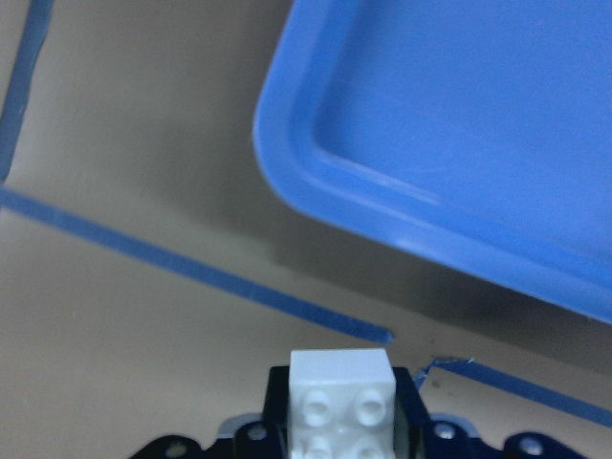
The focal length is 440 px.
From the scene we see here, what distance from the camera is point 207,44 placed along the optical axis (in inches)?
8.24

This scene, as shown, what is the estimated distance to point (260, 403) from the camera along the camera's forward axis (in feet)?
0.835

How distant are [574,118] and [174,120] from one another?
0.643ft

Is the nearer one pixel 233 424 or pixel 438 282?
pixel 233 424

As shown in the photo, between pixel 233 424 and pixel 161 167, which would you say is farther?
pixel 161 167

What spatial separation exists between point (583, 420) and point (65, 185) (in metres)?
0.315

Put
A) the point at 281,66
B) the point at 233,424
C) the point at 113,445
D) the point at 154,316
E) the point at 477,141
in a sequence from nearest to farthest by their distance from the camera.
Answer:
the point at 233,424, the point at 281,66, the point at 477,141, the point at 154,316, the point at 113,445

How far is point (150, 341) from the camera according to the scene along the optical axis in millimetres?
243

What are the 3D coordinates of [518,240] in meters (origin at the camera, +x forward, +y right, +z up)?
(0.230, 0.109, -0.005)

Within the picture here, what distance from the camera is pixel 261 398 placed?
254 mm

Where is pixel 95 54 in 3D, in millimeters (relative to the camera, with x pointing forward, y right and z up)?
(209, -101, 84)

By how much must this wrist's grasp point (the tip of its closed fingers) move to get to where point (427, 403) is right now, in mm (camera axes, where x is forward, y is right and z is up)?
(93, 56, -41)

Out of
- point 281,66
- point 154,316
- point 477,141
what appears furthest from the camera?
point 154,316

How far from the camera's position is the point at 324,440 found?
13.4cm

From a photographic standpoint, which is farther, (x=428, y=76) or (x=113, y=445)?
(x=113, y=445)

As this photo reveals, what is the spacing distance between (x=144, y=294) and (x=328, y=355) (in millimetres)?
130

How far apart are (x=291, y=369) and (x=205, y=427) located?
0.150 metres

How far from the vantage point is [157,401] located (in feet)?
0.829

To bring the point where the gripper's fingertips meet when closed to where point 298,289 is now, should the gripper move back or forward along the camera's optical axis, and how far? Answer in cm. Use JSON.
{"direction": "forward", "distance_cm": 7.5}

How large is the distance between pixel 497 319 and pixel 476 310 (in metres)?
0.013

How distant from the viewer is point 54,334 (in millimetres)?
240

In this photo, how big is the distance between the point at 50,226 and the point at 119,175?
4.6 cm

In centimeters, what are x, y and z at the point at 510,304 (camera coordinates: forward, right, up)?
(23.9, 10.9, -4.0)

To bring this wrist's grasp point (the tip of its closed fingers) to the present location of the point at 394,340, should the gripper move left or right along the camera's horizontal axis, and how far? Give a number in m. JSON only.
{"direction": "right", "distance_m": 0.035}

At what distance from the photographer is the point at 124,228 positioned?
0.227 meters

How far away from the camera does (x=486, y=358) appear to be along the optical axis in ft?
0.808

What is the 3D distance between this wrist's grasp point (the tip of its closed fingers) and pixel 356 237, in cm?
8.9
